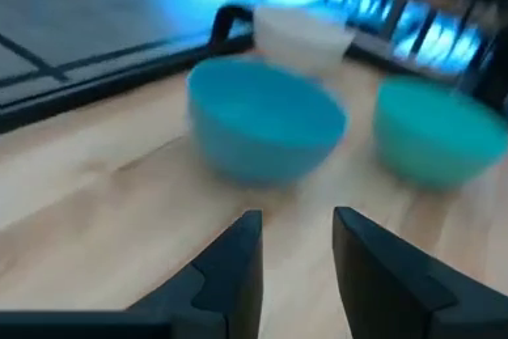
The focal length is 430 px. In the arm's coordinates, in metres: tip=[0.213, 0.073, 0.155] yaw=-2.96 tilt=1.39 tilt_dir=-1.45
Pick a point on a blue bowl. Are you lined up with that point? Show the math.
Blue bowl: at (269, 121)
Spot straight below the gripper: below the image
Gap right in the image ≈ 0.041 m
Gap up in the image ≈ 0.320 m
Image right, in the arm's axes = (cos(yaw), sin(yaw)) = (cos(-2.96), sin(-2.96)) = (-0.984, -0.181)
Image up, in the arm's axes = (-sin(yaw), cos(yaw)) = (0.181, -0.984)
Move = gap right · image right + gap up · image up = 0.041 · (-0.984, -0.181) + 0.320 · (0.181, -0.984) = (0.018, -0.322) m
Goal = tip + move = (0.213, 0.073) + (0.018, -0.322) = (0.231, -0.249) m
Length of the move = √(0.018² + (-0.322)²) = 0.323 m
Lined up (within 0.02 m)? 0.323 ≥ 0.02, so no
